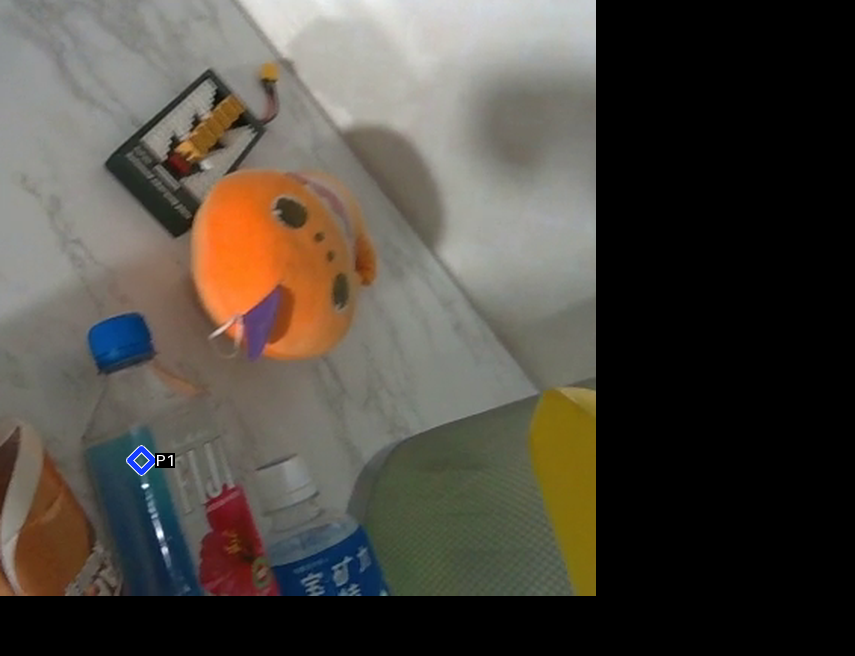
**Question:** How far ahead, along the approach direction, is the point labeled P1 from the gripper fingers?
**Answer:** Around 0.104 m

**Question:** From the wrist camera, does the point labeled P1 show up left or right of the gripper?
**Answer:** Left

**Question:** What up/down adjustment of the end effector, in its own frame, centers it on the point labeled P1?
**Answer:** Down by 0.140 m

